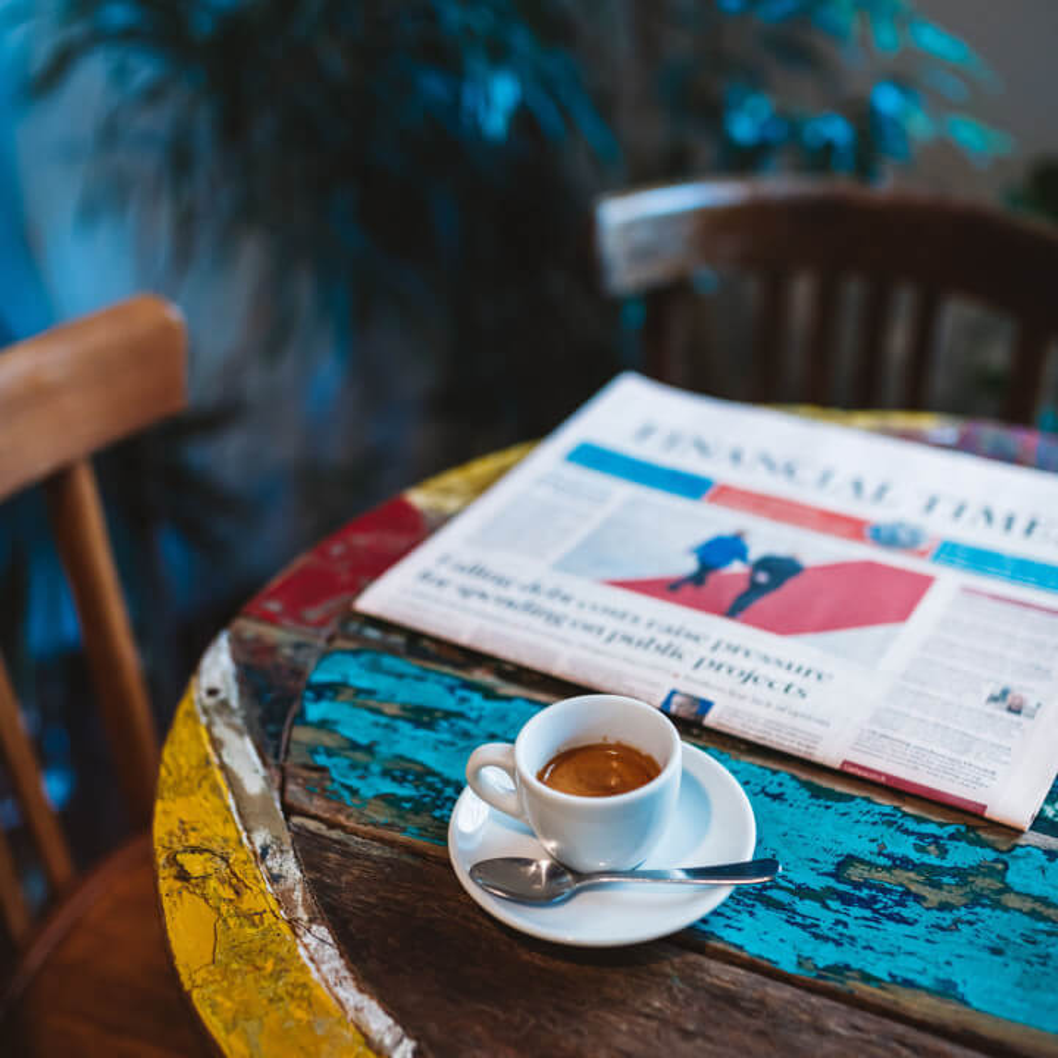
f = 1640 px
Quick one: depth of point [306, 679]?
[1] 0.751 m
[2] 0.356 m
[1] 0.751 m
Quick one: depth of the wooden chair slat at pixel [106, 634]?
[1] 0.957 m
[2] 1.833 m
[1] 0.957 m
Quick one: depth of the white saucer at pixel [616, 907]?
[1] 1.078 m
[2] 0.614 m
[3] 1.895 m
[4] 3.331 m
[2] 0.614 m
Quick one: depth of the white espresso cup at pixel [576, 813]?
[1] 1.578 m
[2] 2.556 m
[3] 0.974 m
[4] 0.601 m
[4] 0.601 m
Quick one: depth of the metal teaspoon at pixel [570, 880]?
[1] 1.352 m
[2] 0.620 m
[2] 0.620 m
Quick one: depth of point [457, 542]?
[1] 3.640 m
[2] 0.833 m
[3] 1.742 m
[2] 0.833 m
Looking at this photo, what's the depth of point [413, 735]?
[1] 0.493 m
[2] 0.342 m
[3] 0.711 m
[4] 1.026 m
[3] 0.711 m
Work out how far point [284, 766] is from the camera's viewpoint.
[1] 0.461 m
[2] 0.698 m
[2] 0.698 m
